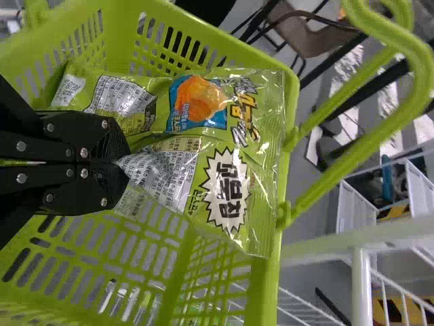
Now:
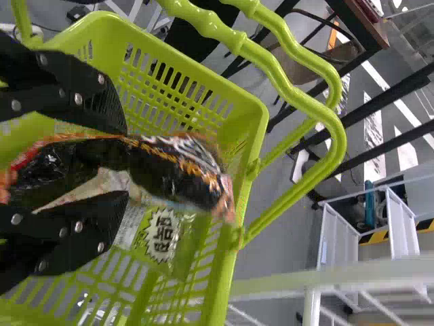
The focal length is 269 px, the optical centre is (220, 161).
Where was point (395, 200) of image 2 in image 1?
[414, 173]
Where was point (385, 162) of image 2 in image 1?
[401, 136]
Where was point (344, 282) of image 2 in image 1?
[399, 237]
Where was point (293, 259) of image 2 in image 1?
[311, 236]
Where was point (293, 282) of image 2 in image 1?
[336, 243]
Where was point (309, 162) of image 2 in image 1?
[323, 139]
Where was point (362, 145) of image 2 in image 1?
[376, 119]
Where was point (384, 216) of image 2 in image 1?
[403, 189]
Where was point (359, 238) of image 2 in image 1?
[377, 213]
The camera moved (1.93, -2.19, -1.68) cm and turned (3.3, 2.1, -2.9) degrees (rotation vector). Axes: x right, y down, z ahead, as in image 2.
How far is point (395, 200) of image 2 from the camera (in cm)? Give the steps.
Same point in image 1: (414, 173)
Lens distortion: small
With the camera's turn undone = (414, 173) rotated by (-3.3, -2.1, 2.9) degrees = (399, 197)
Disparity in x = 399 - 395 = 4 px, too small to triangulate
Estimated depth ≈ 154.1 cm
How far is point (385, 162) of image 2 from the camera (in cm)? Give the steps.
Same point in image 1: (401, 136)
Lens distortion: small
With the camera's turn undone = (401, 136) rotated by (-3.3, -2.1, 2.9) degrees = (387, 161)
Disparity in x = 387 - 385 = 2 px, too small to triangulate
Estimated depth ≈ 300.4 cm
